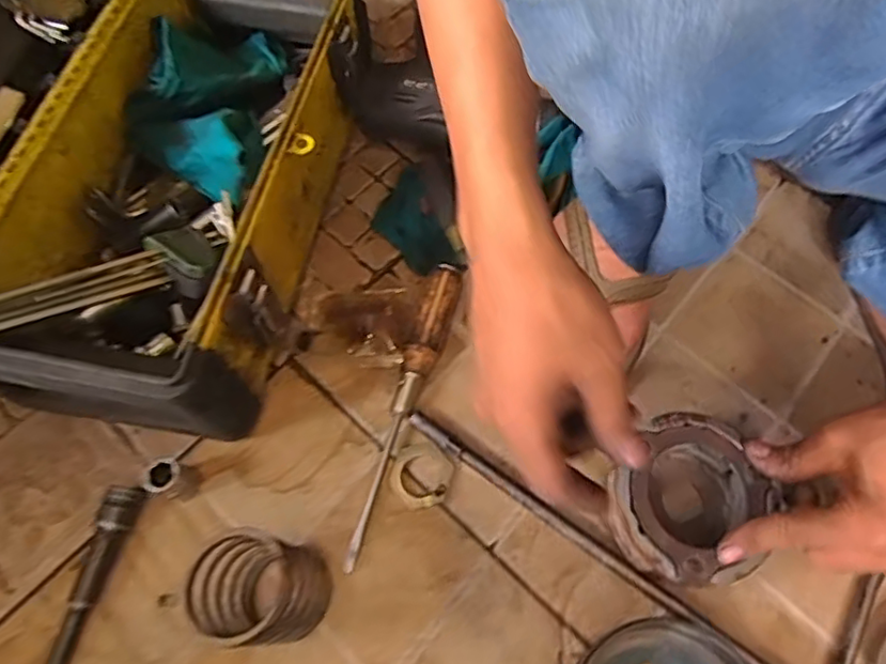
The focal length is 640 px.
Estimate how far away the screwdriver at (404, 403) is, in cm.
45.0
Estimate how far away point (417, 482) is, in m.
0.434
